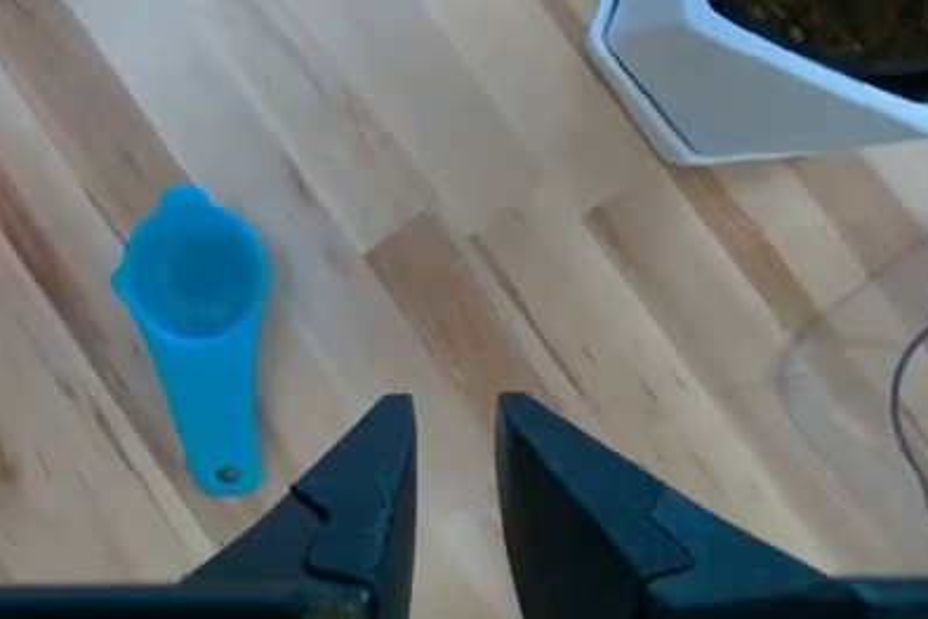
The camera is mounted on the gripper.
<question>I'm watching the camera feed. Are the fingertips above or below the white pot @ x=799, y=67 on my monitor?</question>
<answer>The fingertips appear below the white pot @ x=799, y=67 in the picture.</answer>
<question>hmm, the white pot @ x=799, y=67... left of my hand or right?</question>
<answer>My answer: right.</answer>
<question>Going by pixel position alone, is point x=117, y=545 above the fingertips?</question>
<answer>No.</answer>
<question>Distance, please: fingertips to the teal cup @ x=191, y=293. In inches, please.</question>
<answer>About 10 in.</answer>
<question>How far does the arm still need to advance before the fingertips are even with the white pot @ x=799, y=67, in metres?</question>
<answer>Still 0.12 m.</answer>
